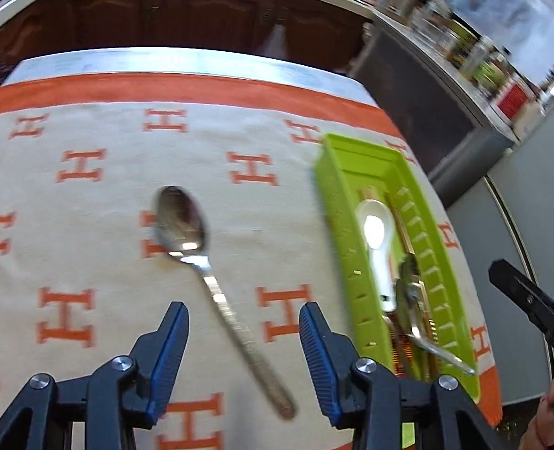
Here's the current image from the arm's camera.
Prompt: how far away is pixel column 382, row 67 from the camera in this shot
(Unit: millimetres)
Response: 862 millimetres.

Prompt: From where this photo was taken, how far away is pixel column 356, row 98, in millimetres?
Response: 491 millimetres.

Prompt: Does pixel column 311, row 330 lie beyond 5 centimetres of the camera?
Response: Yes.

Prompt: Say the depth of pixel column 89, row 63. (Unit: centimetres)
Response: 33.0 centimetres.

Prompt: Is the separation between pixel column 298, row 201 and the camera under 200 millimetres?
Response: No.

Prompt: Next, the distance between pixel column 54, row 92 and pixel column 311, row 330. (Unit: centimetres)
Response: 41.7 centimetres.

